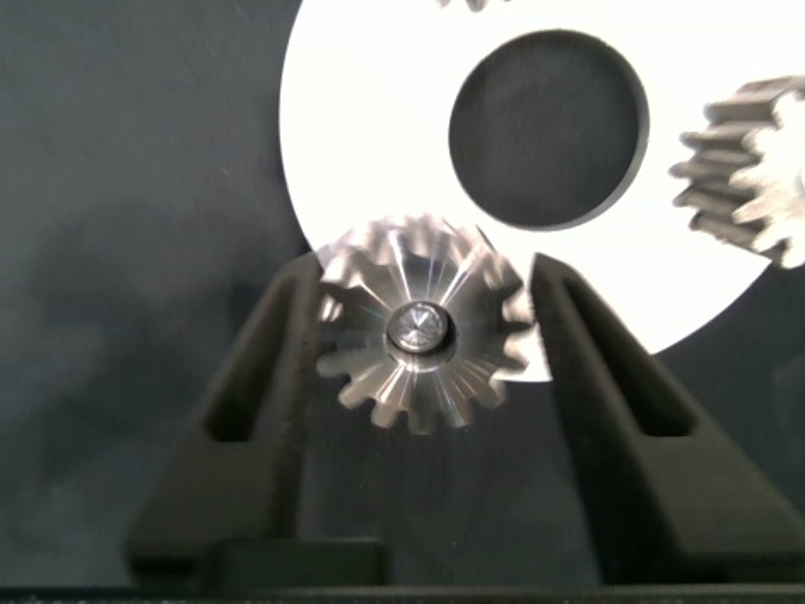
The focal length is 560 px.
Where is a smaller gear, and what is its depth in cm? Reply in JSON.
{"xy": [797, 170], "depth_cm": 11.4}
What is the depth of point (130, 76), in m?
0.150
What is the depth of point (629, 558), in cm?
7.5
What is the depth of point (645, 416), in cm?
8.4
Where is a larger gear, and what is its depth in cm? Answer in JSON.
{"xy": [421, 284], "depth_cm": 11.5}
